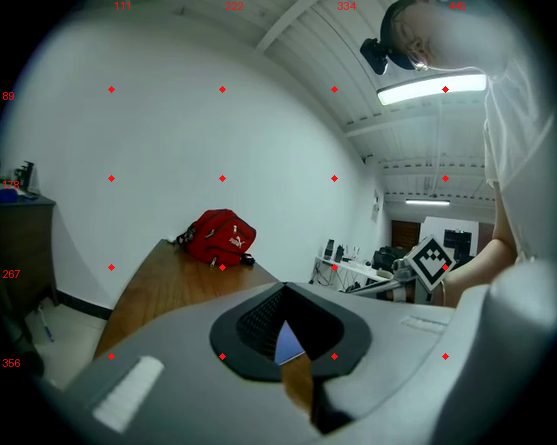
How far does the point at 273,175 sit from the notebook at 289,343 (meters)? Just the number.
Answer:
1.09
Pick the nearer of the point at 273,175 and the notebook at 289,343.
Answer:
notebook at 289,343
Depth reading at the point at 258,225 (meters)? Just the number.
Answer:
1.05
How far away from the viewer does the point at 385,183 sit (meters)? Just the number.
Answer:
3.14
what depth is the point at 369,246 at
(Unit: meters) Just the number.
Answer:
2.31
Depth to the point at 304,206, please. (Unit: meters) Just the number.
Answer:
1.35
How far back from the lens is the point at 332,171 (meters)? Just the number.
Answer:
1.60
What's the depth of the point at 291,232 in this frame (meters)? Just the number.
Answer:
1.28
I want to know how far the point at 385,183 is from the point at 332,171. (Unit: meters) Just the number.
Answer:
2.83
